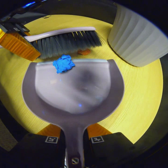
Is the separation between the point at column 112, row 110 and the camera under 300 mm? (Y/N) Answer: Y
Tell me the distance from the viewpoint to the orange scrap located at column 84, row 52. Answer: 199 mm
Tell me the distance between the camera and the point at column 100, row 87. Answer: 174 mm
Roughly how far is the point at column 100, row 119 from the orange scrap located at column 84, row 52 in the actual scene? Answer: 195 mm
